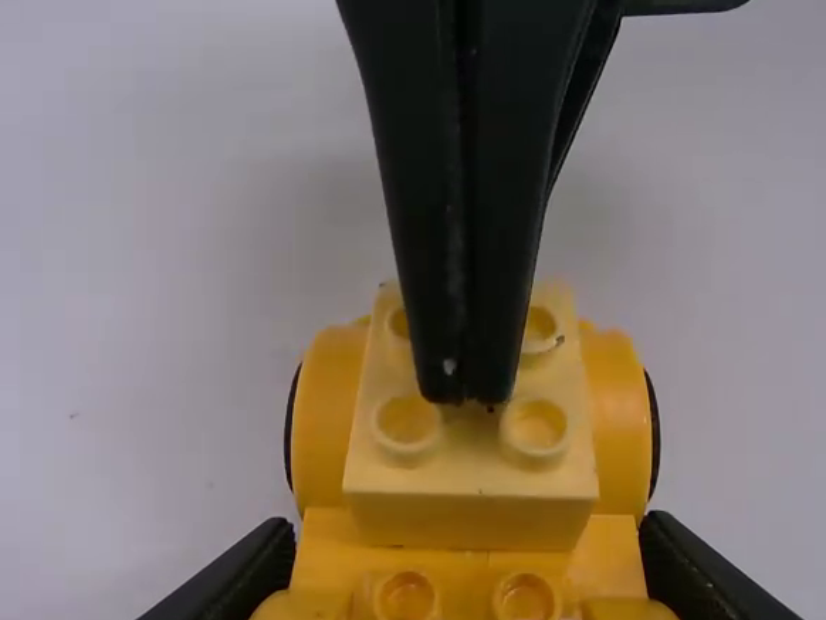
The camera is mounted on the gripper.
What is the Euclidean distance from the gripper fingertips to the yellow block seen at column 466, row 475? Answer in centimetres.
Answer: 2.9
